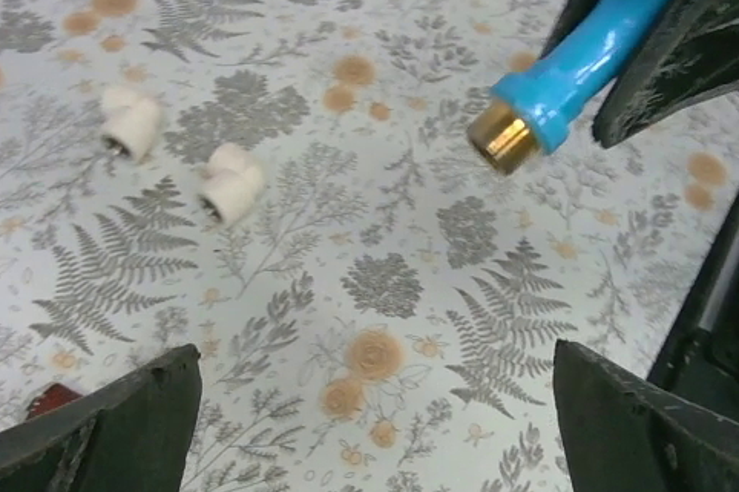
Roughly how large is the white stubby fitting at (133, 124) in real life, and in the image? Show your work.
Physical size ≈ 5.0 cm
Edges: (118, 151), (149, 98)
Apparent size = √((149 - 118)² + (151 - 98)²) = 61 px
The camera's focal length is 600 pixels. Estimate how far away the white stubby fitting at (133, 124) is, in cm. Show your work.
Distance = focal length × physical size / apparent size = 600 × 5.0 / 61 = 49.2 cm
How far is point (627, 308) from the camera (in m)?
0.495
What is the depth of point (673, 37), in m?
0.162
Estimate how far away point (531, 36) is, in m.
0.638
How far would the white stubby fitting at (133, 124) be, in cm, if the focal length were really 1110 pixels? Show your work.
Distance = focal length × physical size / apparent size = 1110 × 5.0 / 61 = 91.0 cm
